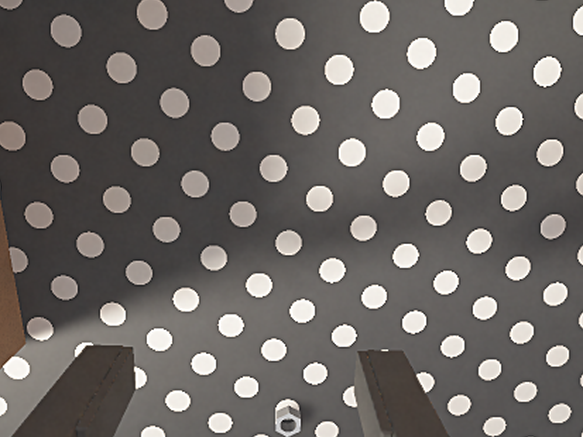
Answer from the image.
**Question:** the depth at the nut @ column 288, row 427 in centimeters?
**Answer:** About 17.9cm

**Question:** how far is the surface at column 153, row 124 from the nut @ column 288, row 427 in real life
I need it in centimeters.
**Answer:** About 12.8cm

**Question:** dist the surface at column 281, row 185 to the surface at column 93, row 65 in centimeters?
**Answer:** About 7.3cm

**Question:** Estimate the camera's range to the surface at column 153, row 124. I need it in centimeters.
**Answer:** About 14.9cm

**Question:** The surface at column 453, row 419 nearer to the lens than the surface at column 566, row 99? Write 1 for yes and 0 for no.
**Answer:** 0

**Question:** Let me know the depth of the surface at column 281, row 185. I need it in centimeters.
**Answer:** About 15.7cm

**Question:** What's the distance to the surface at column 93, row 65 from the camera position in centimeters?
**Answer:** About 14.3cm

